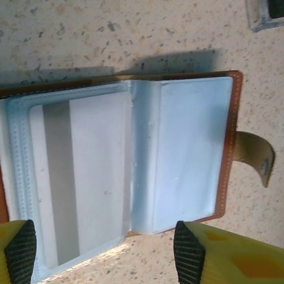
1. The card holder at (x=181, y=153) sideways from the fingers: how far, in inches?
right: 1.8 inches
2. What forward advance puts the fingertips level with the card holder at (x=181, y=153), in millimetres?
about 77 millimetres
